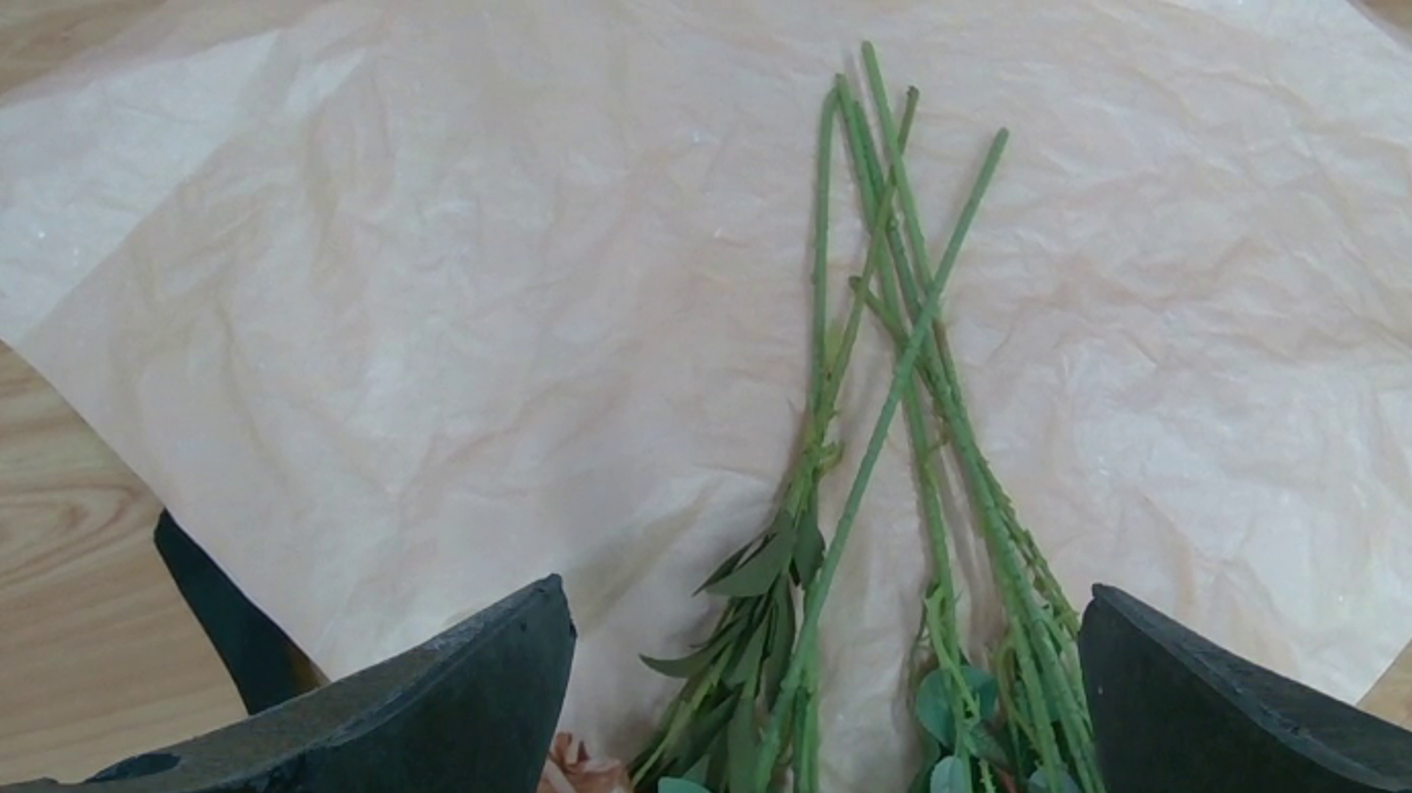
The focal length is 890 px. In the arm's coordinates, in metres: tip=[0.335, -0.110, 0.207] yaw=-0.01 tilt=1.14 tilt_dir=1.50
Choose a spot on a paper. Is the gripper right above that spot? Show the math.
Paper: pixel (380, 242)
Where the gripper would land: (761, 659)
Gap right in the picture ≈ -0.145 m
Gap up in the picture ≈ 0.151 m
Picture right, in the arm's axes = (cos(yaw), sin(yaw)) = (cos(-0.01), sin(-0.01)) = (1.000, -0.010)
Picture up, in the arm's axes = (-sin(yaw), cos(yaw)) = (0.010, 1.000)
Move = gap right × picture right + gap up × picture up = -0.145 × (1.000, -0.010) + 0.151 × (0.010, 1.000) = (-0.143, 0.152) m
Target = tip + move = (0.335, -0.110) + (-0.143, 0.152) = (0.192, 0.042) m
Length of the move = √((-0.143)² + 0.152²) = 0.209 m
Lined up (within 0.02 m)? 0.209 ≥ 0.02, so no
